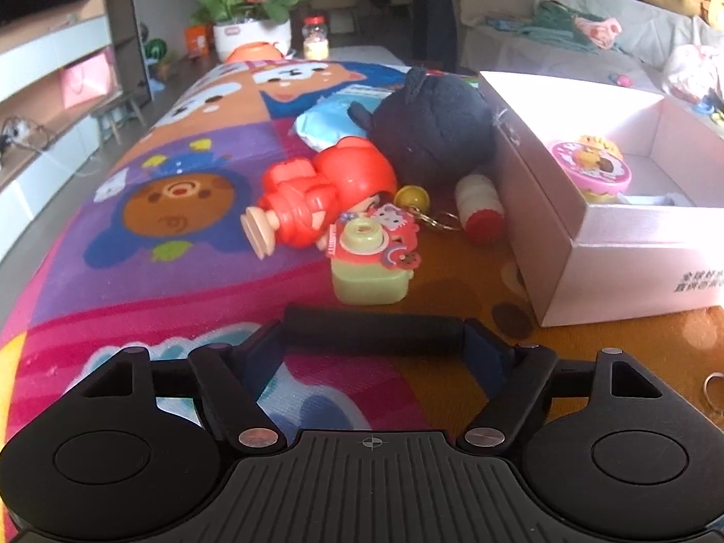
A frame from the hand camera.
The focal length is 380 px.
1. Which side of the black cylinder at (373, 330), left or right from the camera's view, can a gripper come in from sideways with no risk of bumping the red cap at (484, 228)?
Left.
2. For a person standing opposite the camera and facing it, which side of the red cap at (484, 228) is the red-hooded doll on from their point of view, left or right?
Right.
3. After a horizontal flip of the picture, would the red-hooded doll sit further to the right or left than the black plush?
Right.
